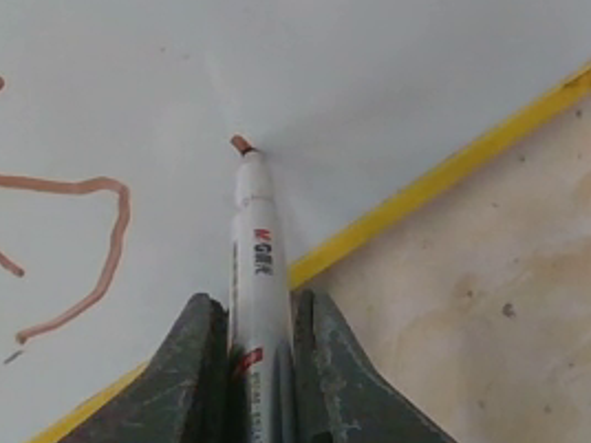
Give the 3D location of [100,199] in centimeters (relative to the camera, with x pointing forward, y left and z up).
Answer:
(21.2, 4.3, 0.5)

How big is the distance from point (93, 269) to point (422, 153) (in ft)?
0.261

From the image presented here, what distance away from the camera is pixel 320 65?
0.661ft

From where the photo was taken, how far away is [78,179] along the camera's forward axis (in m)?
0.209

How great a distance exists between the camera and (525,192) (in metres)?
0.239

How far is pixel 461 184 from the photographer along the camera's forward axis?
0.808 ft

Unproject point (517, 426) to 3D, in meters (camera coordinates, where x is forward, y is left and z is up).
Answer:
(0.224, -0.052, -0.048)

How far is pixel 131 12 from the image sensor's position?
7.58 inches

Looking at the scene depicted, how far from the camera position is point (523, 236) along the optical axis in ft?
0.774

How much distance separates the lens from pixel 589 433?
0.216 meters

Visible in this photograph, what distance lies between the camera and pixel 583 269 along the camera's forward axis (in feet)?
0.747

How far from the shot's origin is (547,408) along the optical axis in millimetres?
222

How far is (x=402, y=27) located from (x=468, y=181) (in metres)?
0.060

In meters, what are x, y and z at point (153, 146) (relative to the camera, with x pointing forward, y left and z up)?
(0.207, 0.031, 0.016)
